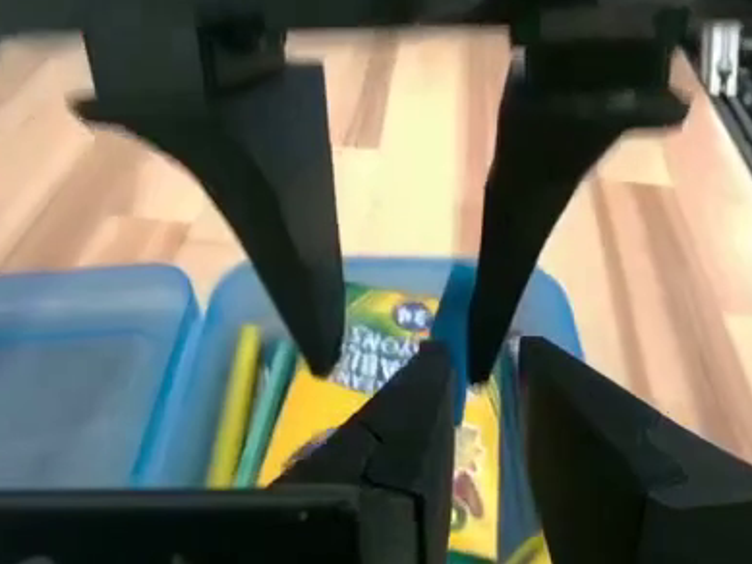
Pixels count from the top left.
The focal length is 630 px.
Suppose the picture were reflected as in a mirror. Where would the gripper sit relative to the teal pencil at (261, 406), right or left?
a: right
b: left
b
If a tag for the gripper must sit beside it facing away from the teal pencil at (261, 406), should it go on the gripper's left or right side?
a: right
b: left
a
